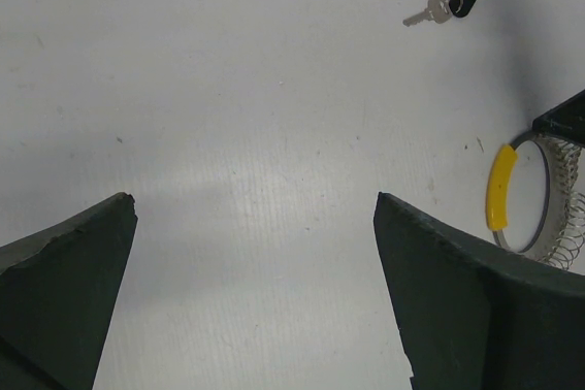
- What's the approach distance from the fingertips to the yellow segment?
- Approximately 6.0 in
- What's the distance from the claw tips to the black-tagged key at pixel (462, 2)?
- Approximately 13.5 in
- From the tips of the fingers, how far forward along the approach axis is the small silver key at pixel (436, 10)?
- Approximately 10.4 in
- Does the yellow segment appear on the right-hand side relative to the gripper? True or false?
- True
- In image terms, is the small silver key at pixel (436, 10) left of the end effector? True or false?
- False
